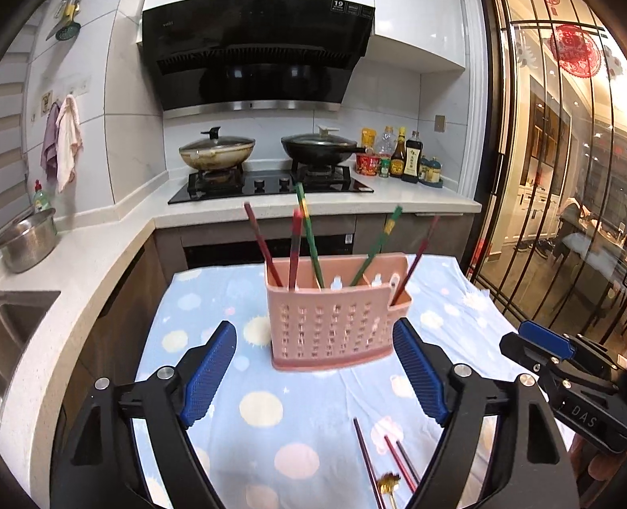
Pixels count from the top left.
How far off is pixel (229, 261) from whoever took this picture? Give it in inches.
31.6 in
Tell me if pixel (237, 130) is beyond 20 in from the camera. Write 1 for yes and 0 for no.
1
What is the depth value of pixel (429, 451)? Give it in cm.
20.1 cm
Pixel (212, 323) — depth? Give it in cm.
37.8 cm
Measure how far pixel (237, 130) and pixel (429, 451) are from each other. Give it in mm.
1336 mm
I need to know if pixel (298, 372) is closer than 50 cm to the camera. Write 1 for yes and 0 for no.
1
